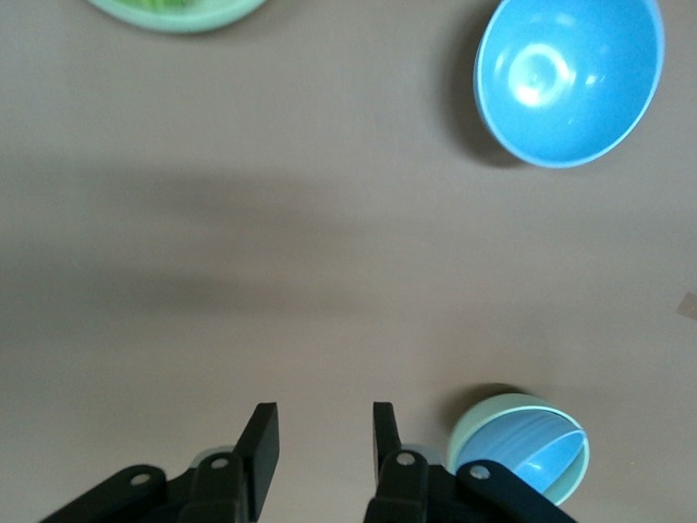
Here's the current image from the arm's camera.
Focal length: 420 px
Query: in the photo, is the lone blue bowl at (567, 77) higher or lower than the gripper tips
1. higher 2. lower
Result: 1
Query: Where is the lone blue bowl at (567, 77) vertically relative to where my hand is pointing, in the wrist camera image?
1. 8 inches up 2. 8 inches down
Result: 1
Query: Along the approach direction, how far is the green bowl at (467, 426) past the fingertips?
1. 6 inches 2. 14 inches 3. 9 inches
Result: 3
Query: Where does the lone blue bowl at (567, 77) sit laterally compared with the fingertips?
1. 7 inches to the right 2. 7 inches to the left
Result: 1
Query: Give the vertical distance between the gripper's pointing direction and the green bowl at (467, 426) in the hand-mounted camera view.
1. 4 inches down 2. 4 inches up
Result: 1
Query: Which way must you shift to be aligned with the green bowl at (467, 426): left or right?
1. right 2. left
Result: 1
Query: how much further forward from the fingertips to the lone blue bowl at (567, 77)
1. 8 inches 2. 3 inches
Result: 1
